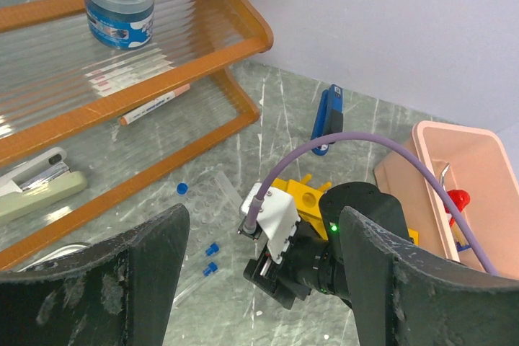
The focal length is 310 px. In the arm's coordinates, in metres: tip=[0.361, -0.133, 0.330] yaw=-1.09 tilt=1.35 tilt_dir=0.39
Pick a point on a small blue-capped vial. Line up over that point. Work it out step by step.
Small blue-capped vial: at (182, 187)
Where the gripper would land: (179, 281)
Error right in the image ≈ -0.021 m
Error up in the image ≈ 0.101 m
Image right, in the arm's axes = (cos(yaw), sin(yaw)) = (cos(-1.09), sin(-1.09)) = (0.462, -0.887)
Image up, in the arm's axes = (-sin(yaw), cos(yaw)) = (0.887, 0.462)
Move = error right * image right + error up * image up = -0.021 * (0.462, -0.887) + 0.101 * (0.887, 0.462) = (0.080, 0.065) m
Goal = tip + move = (0.361, -0.133) + (0.080, 0.065) = (0.441, -0.068) m
Length of the move = sqrt(0.080^2 + 0.065^2) = 0.103 m
Lined up already (within 0.02 m)? 0.103 >= 0.02, so no
